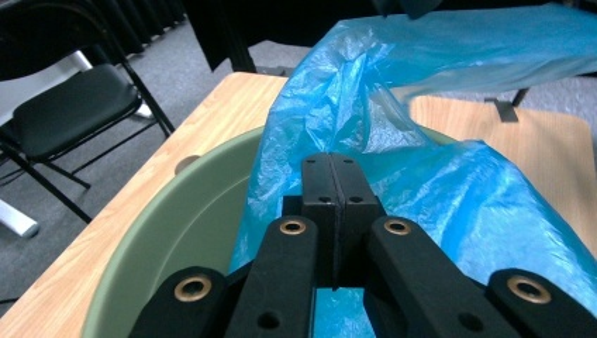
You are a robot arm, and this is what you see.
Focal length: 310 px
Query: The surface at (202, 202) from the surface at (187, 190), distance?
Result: 14 mm
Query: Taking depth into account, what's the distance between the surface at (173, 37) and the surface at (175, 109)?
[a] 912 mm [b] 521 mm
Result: [a] 912 mm
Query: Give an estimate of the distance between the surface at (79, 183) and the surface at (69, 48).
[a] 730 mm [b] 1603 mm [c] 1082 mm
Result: [a] 730 mm
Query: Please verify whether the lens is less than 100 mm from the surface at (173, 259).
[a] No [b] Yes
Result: [a] No
